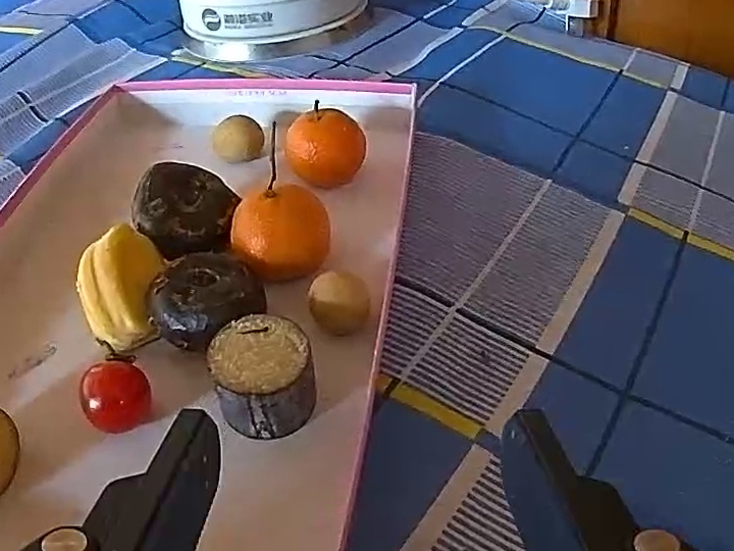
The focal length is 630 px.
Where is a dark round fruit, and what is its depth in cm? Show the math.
Location: (199, 294)
Edges: (155, 327), (248, 267)
Apparent size = √((248 - 155)² + (327 - 267)²) = 111 px
Real size ≈ 4.2 cm
Depth = focal length · real size / apparent size = 630 · 4.2 / 111 = 23.8 cm
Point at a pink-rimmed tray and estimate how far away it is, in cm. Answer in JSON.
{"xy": [6, 335], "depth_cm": 24.4}
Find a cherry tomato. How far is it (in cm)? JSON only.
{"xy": [114, 390], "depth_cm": 19.8}
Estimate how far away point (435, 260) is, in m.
0.274
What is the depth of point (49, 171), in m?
0.300
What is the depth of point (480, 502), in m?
0.191
